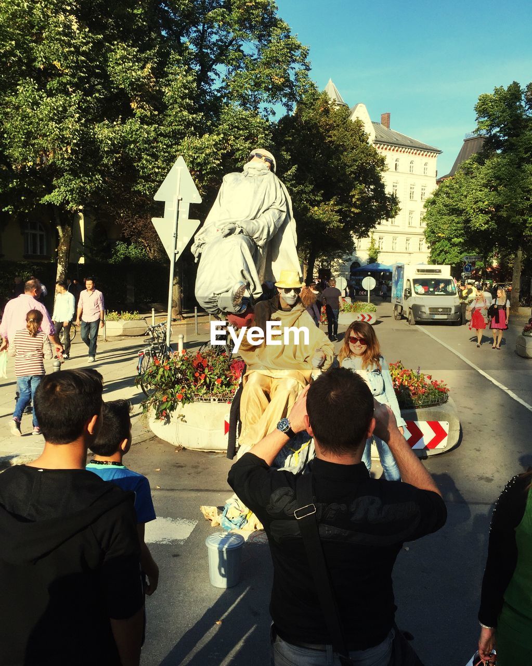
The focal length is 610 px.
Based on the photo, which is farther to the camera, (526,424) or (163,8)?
(163,8)

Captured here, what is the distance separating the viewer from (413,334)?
2188cm

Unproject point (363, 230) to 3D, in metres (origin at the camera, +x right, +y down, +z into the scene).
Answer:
(6.63, -6.97, 41.47)

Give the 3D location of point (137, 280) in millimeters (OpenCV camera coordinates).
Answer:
(-6637, -2716, 31297)

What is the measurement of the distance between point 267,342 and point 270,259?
1960mm

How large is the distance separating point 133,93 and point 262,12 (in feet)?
27.4

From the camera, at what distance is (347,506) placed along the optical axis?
2.00 m

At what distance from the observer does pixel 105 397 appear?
9.98 meters

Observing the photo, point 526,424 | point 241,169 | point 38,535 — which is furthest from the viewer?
point 241,169

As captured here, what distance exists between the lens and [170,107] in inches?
806

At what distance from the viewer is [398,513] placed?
2035 mm

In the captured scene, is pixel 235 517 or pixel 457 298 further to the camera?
pixel 457 298

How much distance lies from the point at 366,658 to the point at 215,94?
80.2 feet

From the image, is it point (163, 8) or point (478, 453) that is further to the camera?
point (163, 8)

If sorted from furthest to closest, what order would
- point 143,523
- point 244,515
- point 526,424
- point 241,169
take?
point 241,169 > point 526,424 > point 244,515 > point 143,523

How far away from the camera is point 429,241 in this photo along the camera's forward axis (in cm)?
6950

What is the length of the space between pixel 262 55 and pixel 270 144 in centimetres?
393

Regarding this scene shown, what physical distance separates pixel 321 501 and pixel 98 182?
738 inches

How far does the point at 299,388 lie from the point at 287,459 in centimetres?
72

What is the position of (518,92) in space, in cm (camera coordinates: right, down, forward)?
(1238, -1180, 2984)

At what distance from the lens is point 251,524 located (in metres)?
5.16

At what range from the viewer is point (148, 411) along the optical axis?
781 cm

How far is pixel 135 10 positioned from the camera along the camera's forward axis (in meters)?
19.5
